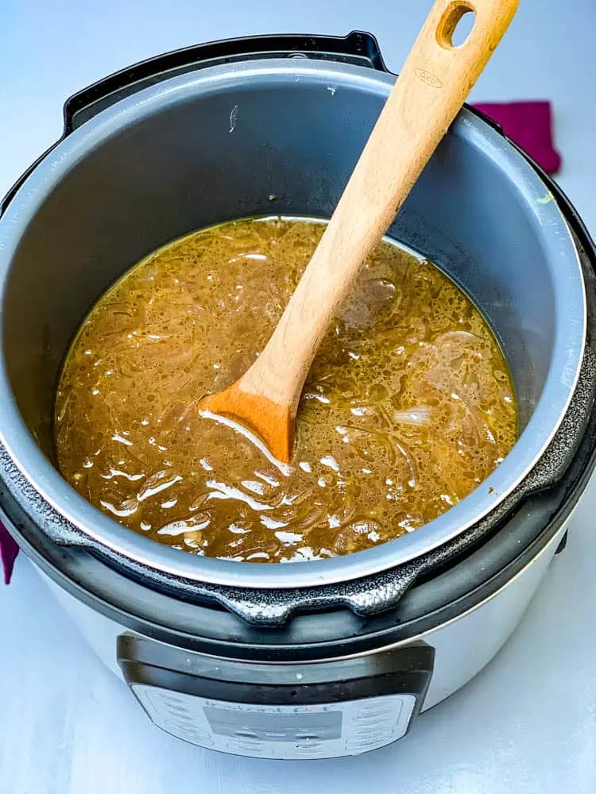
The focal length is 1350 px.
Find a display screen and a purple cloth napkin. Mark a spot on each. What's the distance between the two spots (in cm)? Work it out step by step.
Display screen: pixel (275, 725), depth ≈ 60.5 cm
Purple cloth napkin: pixel (528, 129), depth ≈ 87.0 cm
Offset across the image ≈ 35.8 cm
Depth offset = 87.0 − 60.5 = 26.5 cm
Total distance = √(offset across the image² + depth offset²) = √(35.8² + 26.5²) = 44.5 cm
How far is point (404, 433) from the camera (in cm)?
69.4
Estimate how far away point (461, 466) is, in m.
0.685
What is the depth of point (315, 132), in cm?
72.7
